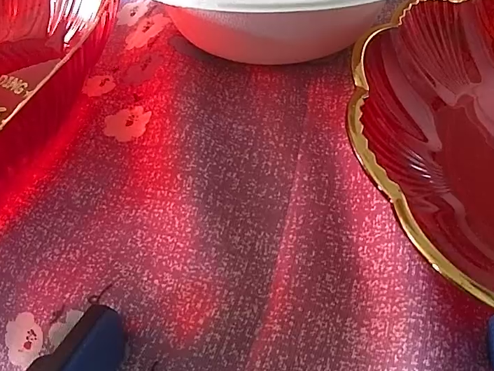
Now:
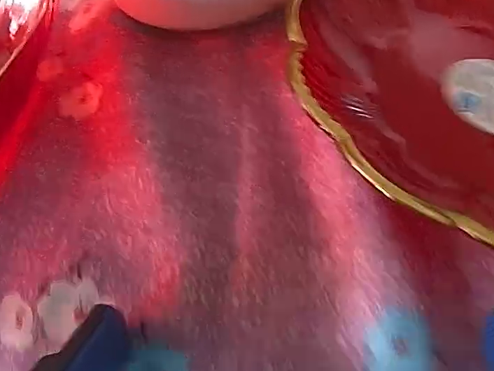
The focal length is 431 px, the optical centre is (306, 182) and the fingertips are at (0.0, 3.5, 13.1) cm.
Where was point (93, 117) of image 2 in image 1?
[137, 143]
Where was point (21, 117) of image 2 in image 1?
[62, 130]
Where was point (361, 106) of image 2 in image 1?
[423, 165]
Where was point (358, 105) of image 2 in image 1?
[419, 163]
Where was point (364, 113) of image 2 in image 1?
[424, 173]
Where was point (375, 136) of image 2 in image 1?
[433, 201]
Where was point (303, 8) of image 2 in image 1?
[370, 51]
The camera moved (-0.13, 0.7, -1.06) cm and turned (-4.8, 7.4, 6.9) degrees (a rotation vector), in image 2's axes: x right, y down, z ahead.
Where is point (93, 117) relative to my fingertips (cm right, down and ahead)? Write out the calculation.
Match in image 1: (137, 143)
Lens distortion: too large to triangulate
Depth ≈ 14.8 cm
Right of the camera ≈ -8.1 cm
Down from the camera ≈ -2.5 cm
Offset = (right, down, depth) - fingertips = (-8.1, -2.5, 14.8) - (0.0, 3.5, 13.1) = (-8.1, -6.0, 1.7) cm
Would closing now pinch that exact spot? no
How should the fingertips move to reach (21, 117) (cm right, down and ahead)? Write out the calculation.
Match in image 1: (62, 130)
Lens distortion: too large to triangulate
Depth ≈ 14.7 cm
Right of the camera ≈ -11.7 cm
Down from the camera ≈ -2.7 cm
Offset = (right, down, depth) - fingertips = (-11.7, -2.7, 14.7) - (0.0, 3.5, 13.1) = (-11.7, -6.2, 1.6) cm
Would closing now pinch that exact spot? no
